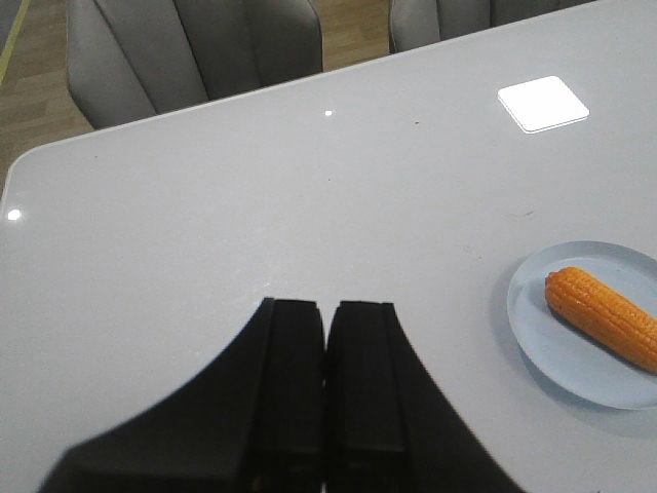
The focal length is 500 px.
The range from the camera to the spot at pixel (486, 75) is 804 millimetres.
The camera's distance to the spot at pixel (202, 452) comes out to 64 millimetres.
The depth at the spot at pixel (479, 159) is 686 millimetres.
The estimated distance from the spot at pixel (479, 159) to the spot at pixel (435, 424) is 649 millimetres.
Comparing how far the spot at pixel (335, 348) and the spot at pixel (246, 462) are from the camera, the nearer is the spot at pixel (246, 462).
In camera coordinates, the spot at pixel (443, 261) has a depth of 588 millimetres.
